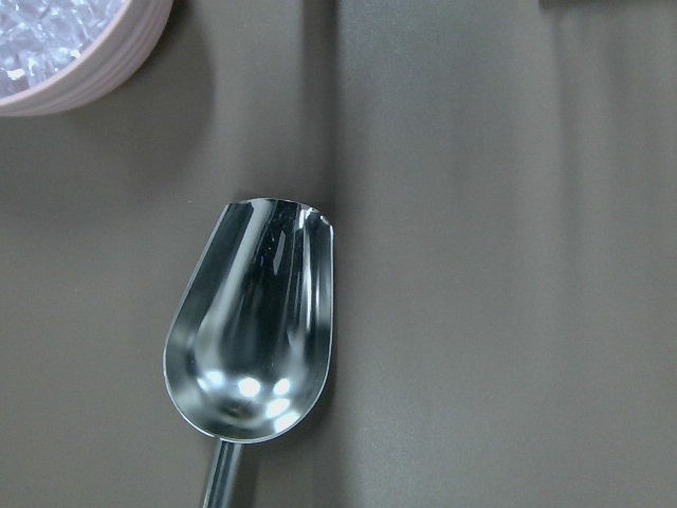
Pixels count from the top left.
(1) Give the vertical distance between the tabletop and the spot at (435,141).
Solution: 0.0 cm
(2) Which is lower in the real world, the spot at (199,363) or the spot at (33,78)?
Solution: the spot at (199,363)
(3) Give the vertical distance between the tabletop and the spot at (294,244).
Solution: 1.9 cm
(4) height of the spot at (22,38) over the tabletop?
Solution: 5.8 cm
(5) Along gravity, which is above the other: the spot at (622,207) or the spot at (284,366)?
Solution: the spot at (284,366)
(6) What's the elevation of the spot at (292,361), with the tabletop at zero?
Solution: 2.5 cm
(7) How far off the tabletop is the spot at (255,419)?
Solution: 2.6 cm
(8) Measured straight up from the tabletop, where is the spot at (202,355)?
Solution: 3.4 cm
